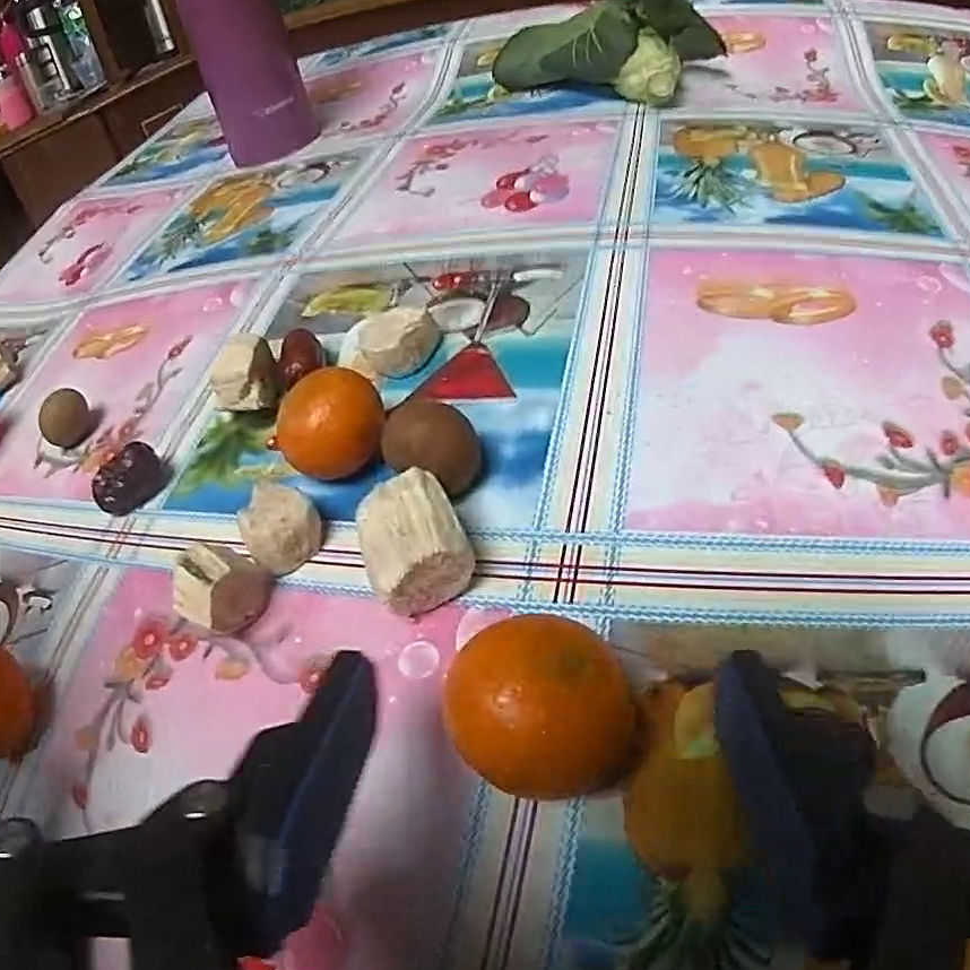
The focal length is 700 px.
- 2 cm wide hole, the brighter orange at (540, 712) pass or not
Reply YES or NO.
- NO
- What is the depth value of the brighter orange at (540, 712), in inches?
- 4 in
